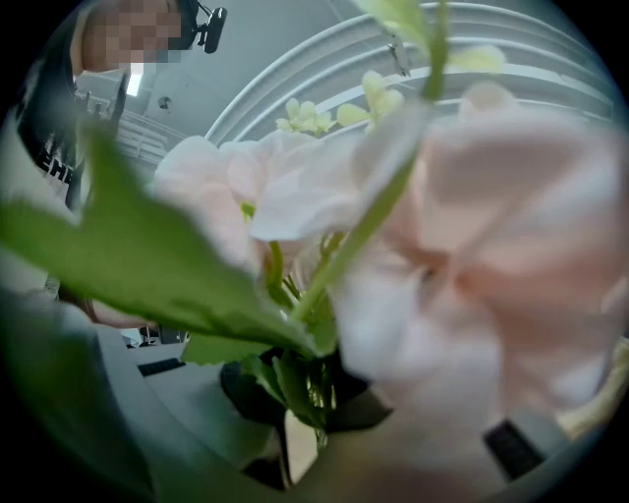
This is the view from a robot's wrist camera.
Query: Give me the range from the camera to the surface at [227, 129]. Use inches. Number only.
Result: 29.0
